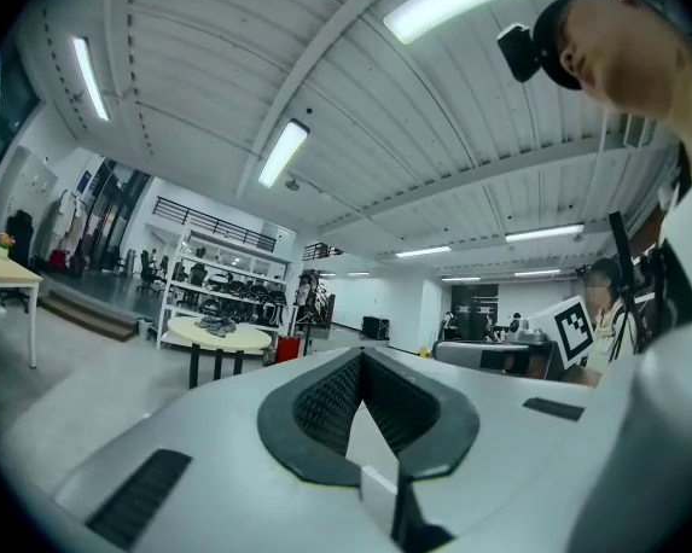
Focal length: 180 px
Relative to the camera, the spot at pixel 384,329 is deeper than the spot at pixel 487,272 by 134 centimeters.
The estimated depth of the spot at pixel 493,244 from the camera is 287 centimeters.
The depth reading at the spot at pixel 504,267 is 402 centimeters.
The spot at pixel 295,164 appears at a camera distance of 217 centimeters.
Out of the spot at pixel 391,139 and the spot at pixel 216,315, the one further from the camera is the spot at pixel 216,315.
